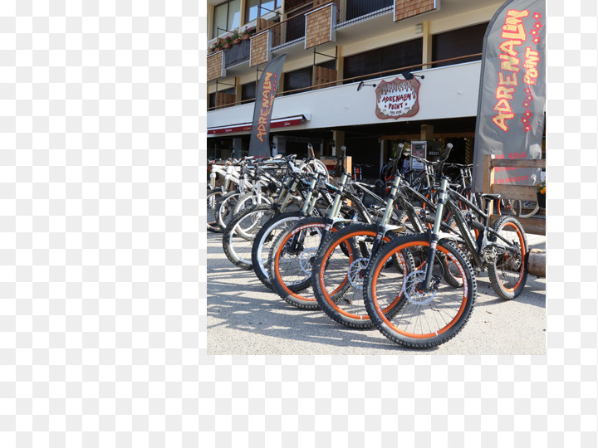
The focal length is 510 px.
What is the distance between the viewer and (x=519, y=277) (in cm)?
424

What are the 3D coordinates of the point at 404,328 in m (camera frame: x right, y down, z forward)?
(0.70, 0.70, 3.37)

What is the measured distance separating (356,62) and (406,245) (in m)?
14.0

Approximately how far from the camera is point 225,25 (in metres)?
22.0

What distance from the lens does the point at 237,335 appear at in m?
3.21

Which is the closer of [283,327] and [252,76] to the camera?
[283,327]

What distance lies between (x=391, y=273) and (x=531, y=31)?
319cm

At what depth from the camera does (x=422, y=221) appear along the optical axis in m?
3.68

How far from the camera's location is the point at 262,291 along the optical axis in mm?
4247

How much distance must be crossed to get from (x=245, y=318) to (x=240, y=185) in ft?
12.5

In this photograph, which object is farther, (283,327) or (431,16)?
(431,16)

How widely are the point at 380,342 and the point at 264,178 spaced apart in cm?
359

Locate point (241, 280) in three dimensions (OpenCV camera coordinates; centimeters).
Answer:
(-52, 51, 461)

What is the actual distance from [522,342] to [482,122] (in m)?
2.95

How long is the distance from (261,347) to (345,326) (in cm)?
61

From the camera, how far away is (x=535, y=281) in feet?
15.2

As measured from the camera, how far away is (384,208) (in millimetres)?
3587

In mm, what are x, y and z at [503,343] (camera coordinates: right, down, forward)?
(1264, 736, 3130)

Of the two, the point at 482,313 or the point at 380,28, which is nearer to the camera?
the point at 482,313

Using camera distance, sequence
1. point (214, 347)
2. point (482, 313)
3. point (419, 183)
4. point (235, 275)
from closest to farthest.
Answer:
point (214, 347), point (482, 313), point (235, 275), point (419, 183)

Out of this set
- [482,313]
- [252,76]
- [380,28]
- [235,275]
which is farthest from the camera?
[252,76]

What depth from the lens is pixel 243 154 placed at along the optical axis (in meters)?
19.0

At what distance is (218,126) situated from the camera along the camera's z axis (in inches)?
767
